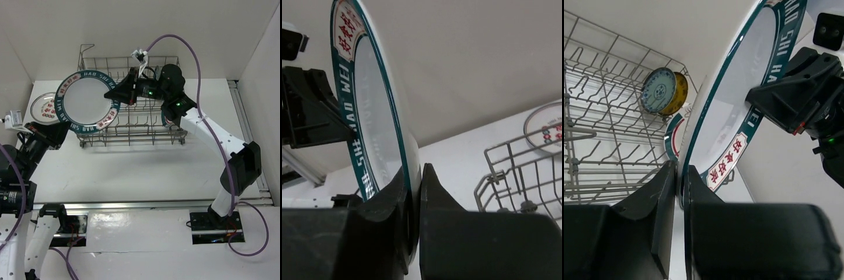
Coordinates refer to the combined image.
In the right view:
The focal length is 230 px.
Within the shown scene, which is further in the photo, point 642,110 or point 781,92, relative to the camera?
point 642,110

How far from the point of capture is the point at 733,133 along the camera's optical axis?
0.835ft

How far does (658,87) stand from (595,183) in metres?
0.37

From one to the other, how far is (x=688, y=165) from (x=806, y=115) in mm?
200

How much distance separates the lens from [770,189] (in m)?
0.94

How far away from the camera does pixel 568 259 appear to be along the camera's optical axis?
2.8cm

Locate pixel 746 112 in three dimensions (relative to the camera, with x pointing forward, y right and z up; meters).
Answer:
(0.264, 0.048, 0.031)

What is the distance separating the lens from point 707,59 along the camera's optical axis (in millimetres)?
841

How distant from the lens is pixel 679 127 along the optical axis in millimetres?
699

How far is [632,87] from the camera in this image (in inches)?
29.26

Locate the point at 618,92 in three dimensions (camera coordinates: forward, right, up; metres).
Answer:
(0.705, -0.269, 0.150)

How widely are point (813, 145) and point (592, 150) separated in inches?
29.18

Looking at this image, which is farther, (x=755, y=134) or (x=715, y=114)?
(x=755, y=134)

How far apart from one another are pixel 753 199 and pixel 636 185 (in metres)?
0.64

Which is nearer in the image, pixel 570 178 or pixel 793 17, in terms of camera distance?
pixel 793 17

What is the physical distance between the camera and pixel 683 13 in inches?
25.65

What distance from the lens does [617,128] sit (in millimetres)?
627
